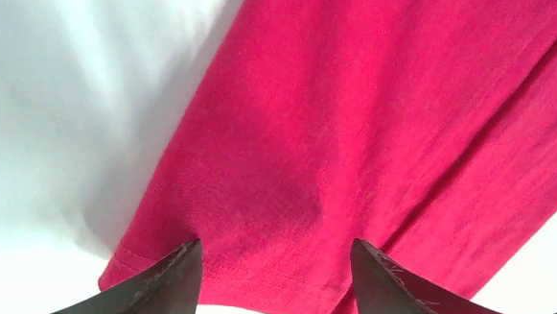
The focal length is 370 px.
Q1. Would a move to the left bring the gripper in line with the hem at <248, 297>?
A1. Yes

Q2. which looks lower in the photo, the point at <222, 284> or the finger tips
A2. The point at <222, 284>

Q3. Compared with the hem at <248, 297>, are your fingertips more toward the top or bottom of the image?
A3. Top

